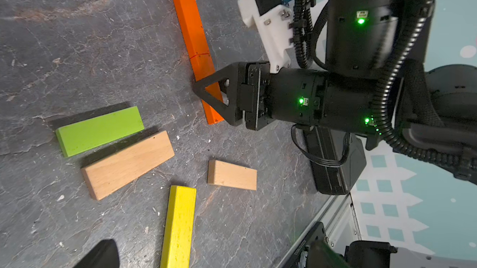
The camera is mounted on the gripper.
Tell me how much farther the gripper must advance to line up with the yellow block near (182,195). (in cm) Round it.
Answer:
14cm.
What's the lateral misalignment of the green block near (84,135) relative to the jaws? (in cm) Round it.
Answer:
11cm to the left.
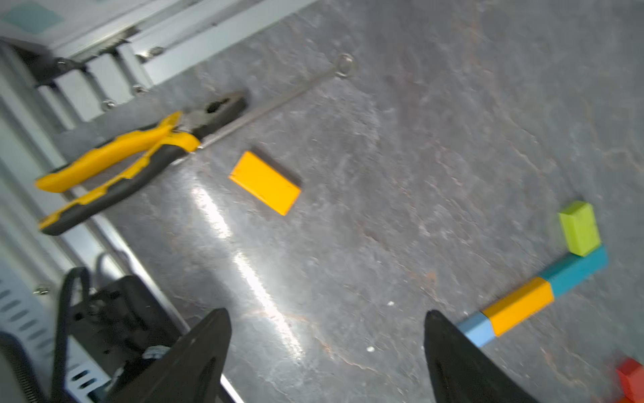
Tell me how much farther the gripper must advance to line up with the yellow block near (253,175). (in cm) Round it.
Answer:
13cm.
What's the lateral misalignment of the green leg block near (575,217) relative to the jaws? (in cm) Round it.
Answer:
31cm to the right.
